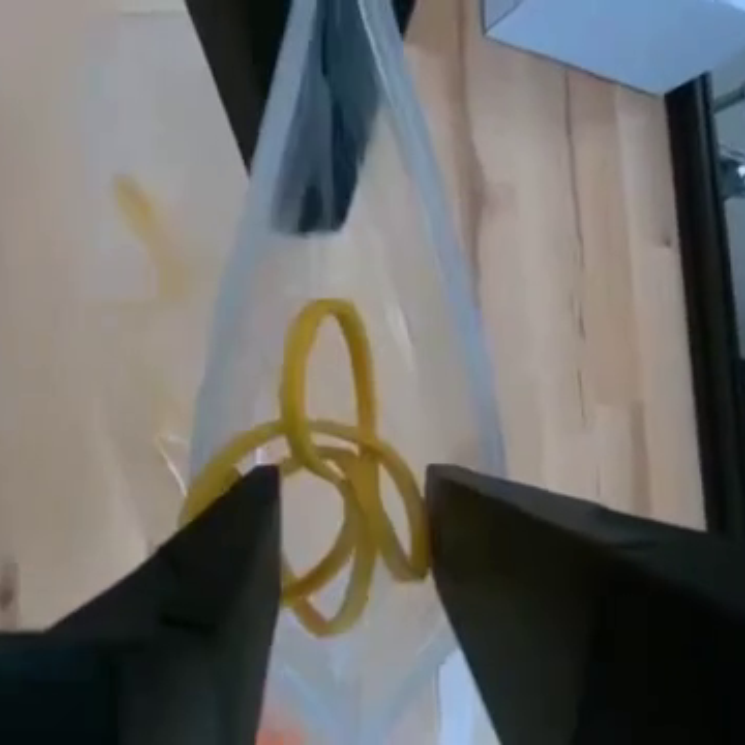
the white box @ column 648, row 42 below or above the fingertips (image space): above
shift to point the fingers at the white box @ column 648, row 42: 7.8 inches right and 4.0 inches up
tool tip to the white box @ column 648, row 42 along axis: 13.2 inches
